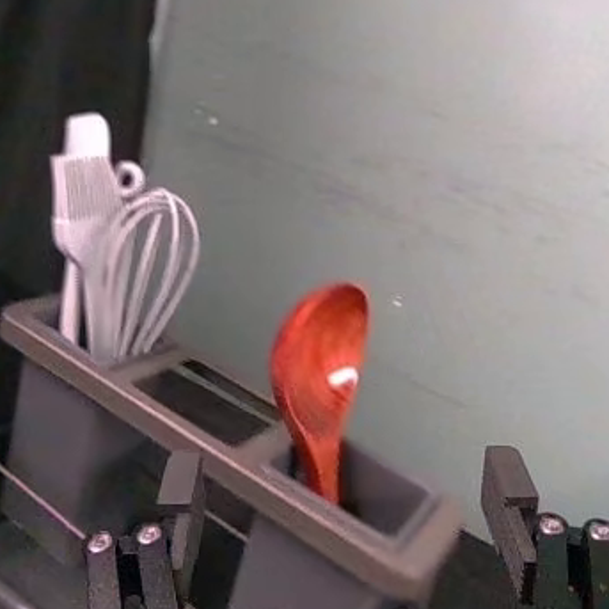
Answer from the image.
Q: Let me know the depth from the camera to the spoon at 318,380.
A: 299 millimetres
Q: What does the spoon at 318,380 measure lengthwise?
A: 81 millimetres
